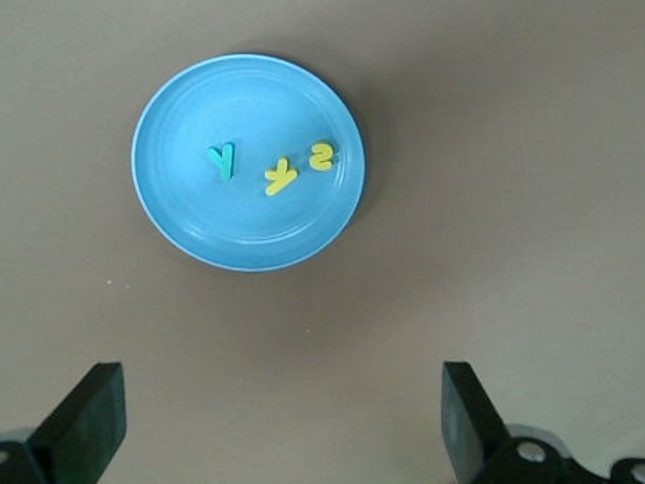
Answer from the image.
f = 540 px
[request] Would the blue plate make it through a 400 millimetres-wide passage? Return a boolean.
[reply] True
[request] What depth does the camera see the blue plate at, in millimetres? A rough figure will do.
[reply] 457 millimetres, roughly.
